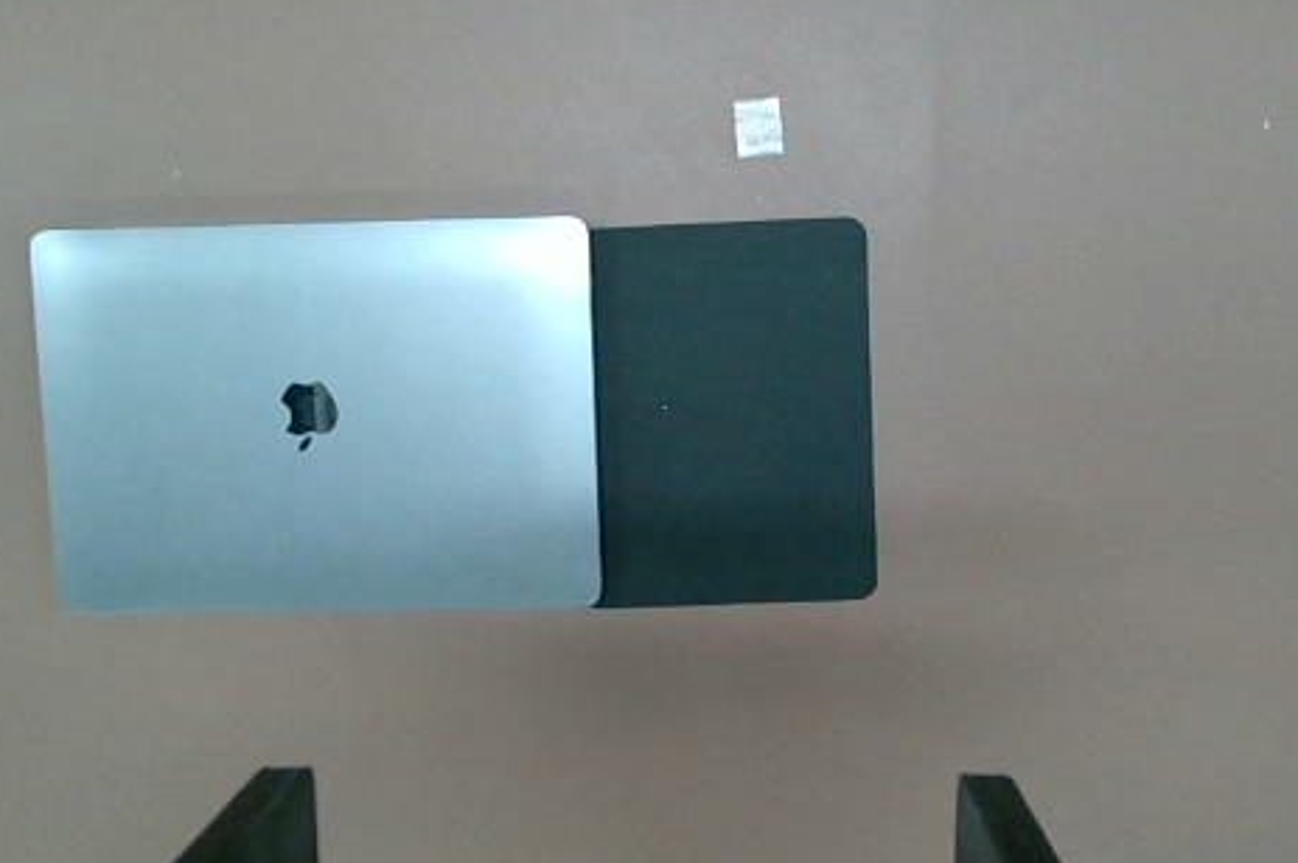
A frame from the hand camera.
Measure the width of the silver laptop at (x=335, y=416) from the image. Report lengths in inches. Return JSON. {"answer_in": 8}
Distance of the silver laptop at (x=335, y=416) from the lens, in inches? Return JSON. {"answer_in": 23}
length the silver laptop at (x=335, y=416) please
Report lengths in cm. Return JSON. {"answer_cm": 30}
